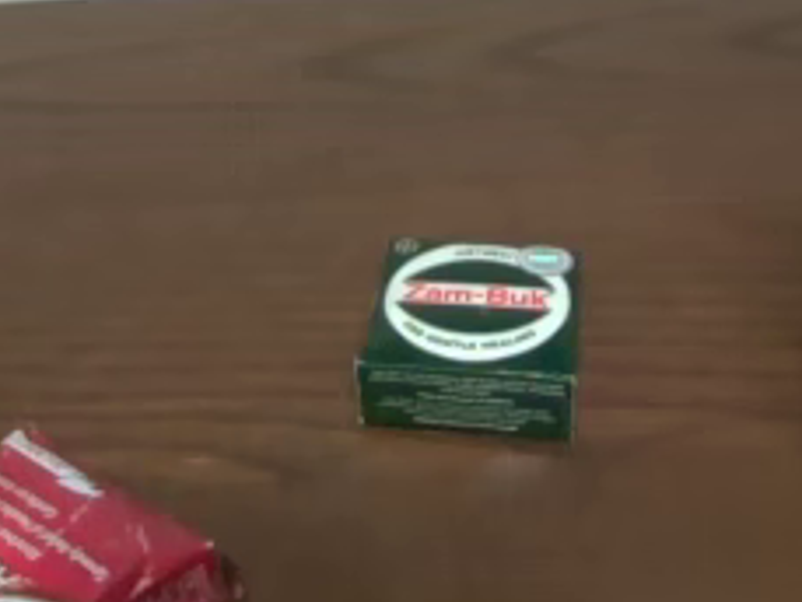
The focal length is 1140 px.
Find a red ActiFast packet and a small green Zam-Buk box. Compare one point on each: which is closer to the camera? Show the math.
Red ActiFast packet: pixel (78, 586), depth ≈ 24.9 cm
Small green Zam-Buk box: pixel (467, 365), depth ≈ 32.0 cm
Comparison: 24.9 < 32.0
Closer: red ActiFast packet
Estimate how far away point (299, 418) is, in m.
0.342
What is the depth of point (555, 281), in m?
0.344
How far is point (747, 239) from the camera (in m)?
0.404
